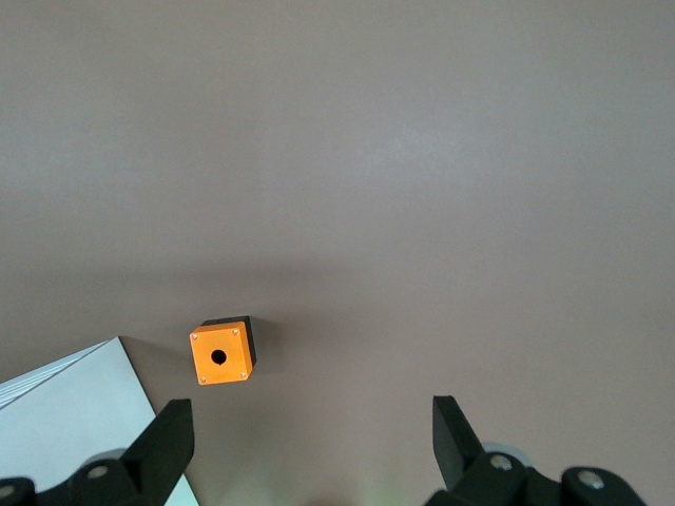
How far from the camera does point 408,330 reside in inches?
24.78

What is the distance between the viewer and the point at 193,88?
0.581 meters

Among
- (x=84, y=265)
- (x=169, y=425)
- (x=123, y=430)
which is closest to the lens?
(x=169, y=425)

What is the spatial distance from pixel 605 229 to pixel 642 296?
0.122 metres

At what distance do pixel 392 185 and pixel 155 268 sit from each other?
14.96 inches

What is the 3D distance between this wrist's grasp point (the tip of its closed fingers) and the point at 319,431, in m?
0.545

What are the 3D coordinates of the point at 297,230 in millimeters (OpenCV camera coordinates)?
(-62, -36, 609)

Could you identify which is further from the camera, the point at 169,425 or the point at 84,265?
the point at 84,265

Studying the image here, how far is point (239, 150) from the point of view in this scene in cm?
59.3

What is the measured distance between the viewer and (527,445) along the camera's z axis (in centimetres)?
65.6

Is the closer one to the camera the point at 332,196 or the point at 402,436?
the point at 332,196

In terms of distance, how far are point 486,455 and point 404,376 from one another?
0.554 meters

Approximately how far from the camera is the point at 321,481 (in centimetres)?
67.2

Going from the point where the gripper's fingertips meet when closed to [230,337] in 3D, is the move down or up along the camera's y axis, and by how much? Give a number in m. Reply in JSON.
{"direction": "down", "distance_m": 0.057}

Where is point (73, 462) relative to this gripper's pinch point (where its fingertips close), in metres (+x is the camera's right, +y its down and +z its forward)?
(-0.298, 0.181, 0.305)

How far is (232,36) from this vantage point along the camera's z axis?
56.9 centimetres

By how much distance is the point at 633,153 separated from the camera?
1.915 ft

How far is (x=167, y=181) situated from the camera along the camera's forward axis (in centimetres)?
60.2

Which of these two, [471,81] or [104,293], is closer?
[471,81]

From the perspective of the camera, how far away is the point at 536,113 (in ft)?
1.896

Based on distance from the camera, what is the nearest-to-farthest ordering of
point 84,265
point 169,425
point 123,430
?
point 169,425 → point 123,430 → point 84,265

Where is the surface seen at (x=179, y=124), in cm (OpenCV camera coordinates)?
(-23.2, -18.8, 58.9)

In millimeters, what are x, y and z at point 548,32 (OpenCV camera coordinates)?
(290, -309, 561)

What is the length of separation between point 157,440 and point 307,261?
19.57 inches

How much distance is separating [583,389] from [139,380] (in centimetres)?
70.5

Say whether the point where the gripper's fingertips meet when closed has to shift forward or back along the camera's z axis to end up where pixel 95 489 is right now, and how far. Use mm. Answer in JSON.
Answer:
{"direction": "back", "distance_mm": 67}

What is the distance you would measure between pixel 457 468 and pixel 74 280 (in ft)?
2.212
